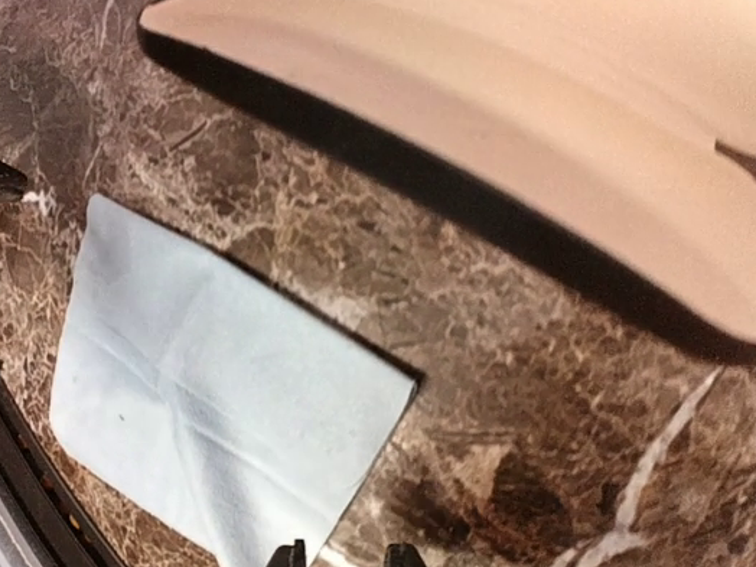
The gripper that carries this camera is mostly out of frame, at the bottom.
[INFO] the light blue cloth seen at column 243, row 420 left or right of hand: left
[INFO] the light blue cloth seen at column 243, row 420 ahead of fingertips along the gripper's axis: 51mm
